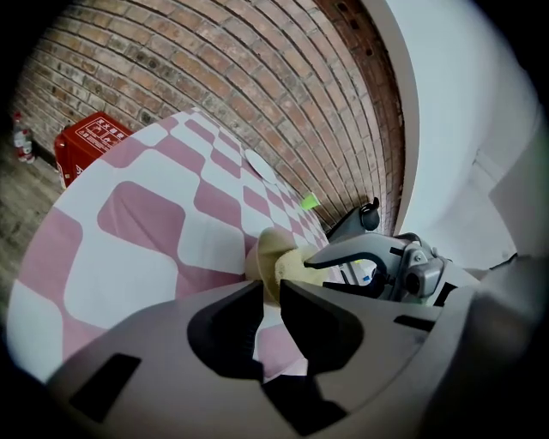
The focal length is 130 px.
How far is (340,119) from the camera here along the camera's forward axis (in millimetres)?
444

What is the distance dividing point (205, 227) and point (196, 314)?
13.3 centimetres

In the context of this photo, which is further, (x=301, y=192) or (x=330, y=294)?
(x=301, y=192)

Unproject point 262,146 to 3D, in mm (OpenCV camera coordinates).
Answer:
(-54, -303, 496)

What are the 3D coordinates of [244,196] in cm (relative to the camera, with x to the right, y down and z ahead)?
(-6.9, -4.9, 27.6)

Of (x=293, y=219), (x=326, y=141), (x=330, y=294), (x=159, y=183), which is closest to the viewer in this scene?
(x=330, y=294)

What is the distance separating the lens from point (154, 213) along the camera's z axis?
11.4cm

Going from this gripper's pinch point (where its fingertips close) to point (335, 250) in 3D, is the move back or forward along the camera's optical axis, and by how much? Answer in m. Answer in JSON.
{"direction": "forward", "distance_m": 0.033}

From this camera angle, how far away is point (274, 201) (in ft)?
1.297

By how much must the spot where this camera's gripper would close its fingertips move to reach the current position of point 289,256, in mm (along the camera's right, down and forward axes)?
(9, -7, 46)

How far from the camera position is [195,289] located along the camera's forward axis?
11.1 centimetres

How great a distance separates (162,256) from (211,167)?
0.645 ft

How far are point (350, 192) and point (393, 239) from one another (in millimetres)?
825

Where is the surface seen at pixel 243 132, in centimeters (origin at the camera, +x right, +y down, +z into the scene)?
(-12.5, -33.3, 43.7)

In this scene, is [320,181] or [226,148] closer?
[226,148]

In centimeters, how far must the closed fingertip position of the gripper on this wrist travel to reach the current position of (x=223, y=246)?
10.2

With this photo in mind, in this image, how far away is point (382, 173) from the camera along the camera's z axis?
0.720 m

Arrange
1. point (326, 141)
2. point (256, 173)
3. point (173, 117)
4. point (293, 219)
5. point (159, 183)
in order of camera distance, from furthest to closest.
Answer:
point (326, 141) > point (293, 219) > point (256, 173) > point (173, 117) > point (159, 183)

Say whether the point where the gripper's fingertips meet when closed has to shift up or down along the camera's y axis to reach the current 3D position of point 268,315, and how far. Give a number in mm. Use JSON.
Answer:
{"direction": "down", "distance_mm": 85}

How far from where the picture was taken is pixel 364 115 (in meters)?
0.429

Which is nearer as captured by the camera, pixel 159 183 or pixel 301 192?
pixel 159 183

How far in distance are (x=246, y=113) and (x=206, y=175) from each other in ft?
1.136

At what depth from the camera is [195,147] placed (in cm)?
22.5

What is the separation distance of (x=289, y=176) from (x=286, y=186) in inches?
2.54

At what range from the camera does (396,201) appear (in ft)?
3.345

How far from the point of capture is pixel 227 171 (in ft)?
0.911

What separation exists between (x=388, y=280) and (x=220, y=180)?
306 mm
